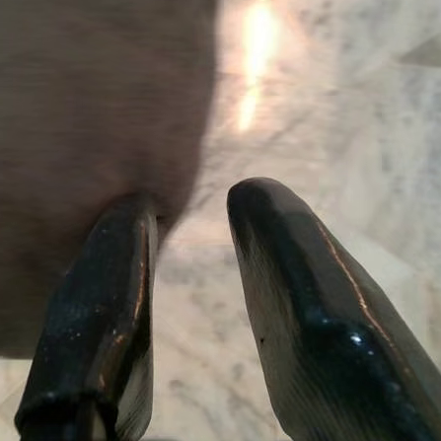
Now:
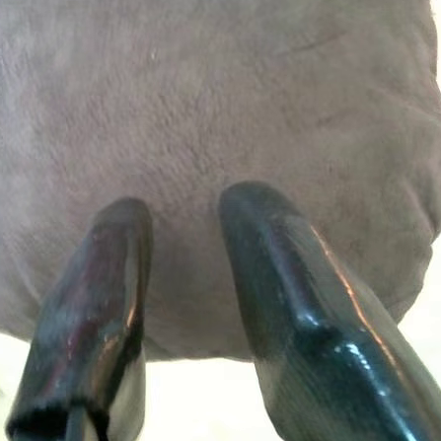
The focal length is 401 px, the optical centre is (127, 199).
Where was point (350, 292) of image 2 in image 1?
on the gripper
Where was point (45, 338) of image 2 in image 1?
on the gripper
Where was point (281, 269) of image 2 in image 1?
on the gripper
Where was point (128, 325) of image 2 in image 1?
on the gripper
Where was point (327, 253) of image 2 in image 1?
on the gripper
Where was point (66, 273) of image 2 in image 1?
on the gripper
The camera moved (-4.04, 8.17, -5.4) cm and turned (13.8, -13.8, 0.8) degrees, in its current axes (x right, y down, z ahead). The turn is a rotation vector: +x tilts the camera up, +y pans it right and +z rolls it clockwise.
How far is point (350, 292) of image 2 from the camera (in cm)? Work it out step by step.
Match in image 1: it moves with the camera, so can't triangulate
Estimated depth ≈ 5.9 cm
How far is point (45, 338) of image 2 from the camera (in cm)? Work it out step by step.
Match in image 1: it moves with the camera, so can't triangulate
Estimated depth ≈ 6.0 cm
